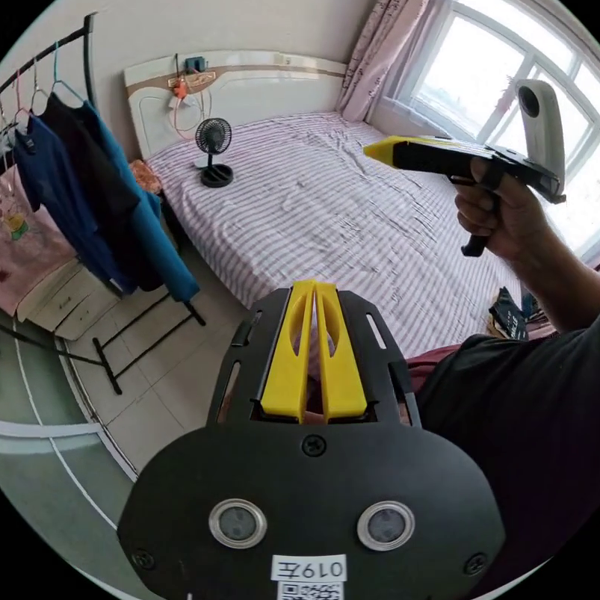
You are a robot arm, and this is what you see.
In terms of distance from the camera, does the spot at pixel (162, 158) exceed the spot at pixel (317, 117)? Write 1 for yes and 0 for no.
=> 0
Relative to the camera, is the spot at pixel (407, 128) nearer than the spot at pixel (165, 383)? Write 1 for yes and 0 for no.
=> 0
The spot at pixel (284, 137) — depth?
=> About 1.53 m from the camera.
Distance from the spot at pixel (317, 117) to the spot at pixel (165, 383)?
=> approx 3.06 m
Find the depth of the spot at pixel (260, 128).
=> Maybe 1.52 m.
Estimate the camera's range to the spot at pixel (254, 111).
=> The depth is 1.42 m.
